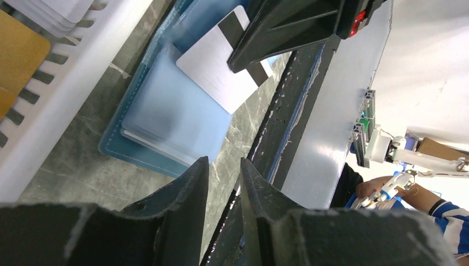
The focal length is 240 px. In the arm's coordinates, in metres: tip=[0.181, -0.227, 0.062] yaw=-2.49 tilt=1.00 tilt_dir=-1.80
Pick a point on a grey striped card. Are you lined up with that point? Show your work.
Grey striped card: at (215, 75)
Where the gripper would land if lowered vertically: (178, 145)
Error right in the image ≈ 0.028 m
Error up in the image ≈ 0.049 m
Image right, in the arm's axes = (cos(yaw), sin(yaw)) = (cos(-2.49), sin(-2.49)) = (-0.795, -0.606)
Image up, in the arm's axes = (-sin(yaw), cos(yaw)) = (0.606, -0.795)
Move = error right × image right + error up × image up = 0.028 × (-0.795, -0.606) + 0.049 × (0.606, -0.795) = (0.007, -0.056) m
Target = tip + move = (0.181, -0.227) + (0.007, -0.056) = (0.188, -0.283) m
Length of the move = √(0.007² + (-0.056)²) = 0.056 m
Lined up (within 0.02 m)? 0.056 ≥ 0.02, so no
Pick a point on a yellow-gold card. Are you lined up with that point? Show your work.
Yellow-gold card: at (16, 52)
Where the gripper would land if lowered vertically: (178, 145)
Error right in the image ≈ -0.080 m
Error up in the image ≈ 0.065 m
Image right, in the arm's axes = (cos(yaw), sin(yaw)) = (cos(-2.49), sin(-2.49)) = (-0.795, -0.606)
Image up, in the arm's axes = (-sin(yaw), cos(yaw)) = (0.606, -0.795)
Move = error right × image right + error up × image up = -0.080 × (-0.795, -0.606) + 0.065 × (0.606, -0.795) = (0.103, -0.003) m
Target = tip + move = (0.181, -0.227) + (0.103, -0.003) = (0.284, -0.230) m
Length of the move = √(0.103² + (-0.003)²) = 0.103 m
Lined up (within 0.02 m)? 0.103 ≥ 0.02, so no
